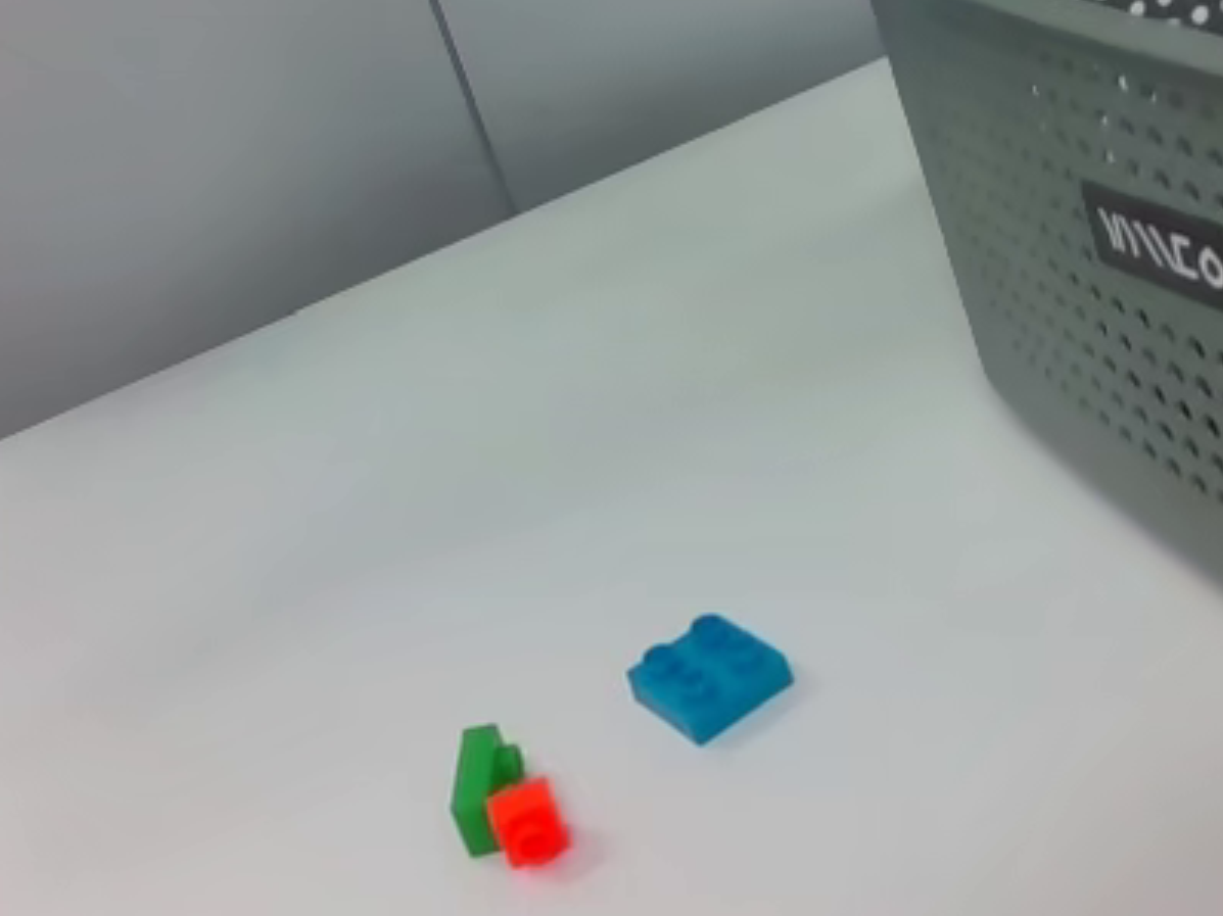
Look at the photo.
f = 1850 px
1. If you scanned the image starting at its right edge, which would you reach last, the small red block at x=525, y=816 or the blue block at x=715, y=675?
the small red block
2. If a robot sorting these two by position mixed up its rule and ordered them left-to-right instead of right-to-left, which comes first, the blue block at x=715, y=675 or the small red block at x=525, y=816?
the small red block
